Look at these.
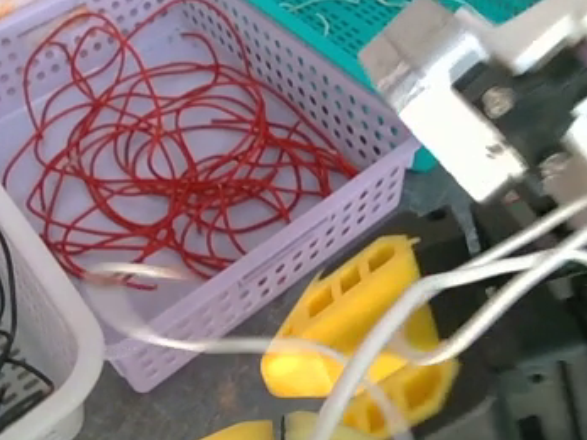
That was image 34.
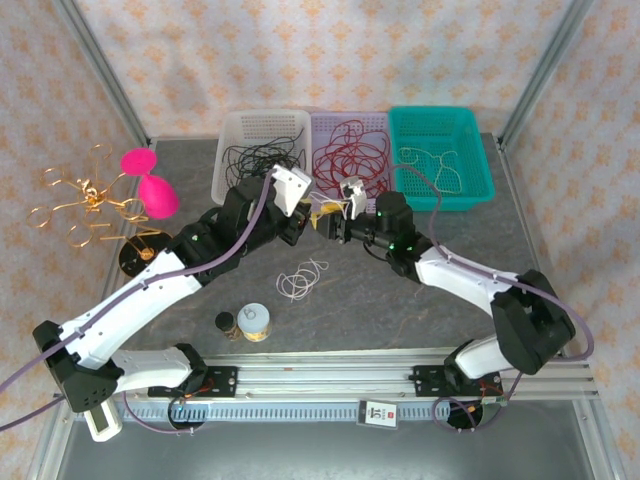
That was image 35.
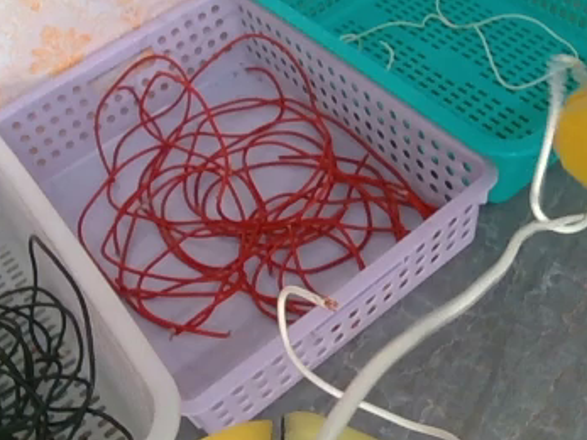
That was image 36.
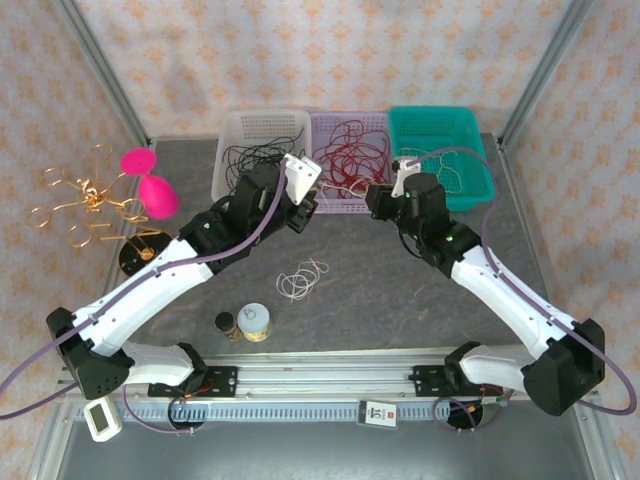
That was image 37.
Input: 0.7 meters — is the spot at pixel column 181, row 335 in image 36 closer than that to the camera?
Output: Yep.
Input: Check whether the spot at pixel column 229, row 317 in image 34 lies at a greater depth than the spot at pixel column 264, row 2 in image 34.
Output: Nope.
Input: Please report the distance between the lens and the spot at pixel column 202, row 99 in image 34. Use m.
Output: 0.587
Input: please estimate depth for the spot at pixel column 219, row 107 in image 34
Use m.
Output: 0.577
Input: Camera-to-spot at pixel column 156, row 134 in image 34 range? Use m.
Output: 0.542
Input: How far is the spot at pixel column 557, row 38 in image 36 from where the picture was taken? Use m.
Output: 0.605
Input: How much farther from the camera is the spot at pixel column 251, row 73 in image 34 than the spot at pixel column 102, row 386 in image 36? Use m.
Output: 0.139
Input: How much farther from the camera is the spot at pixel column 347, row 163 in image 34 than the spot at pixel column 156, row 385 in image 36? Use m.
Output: 0.178
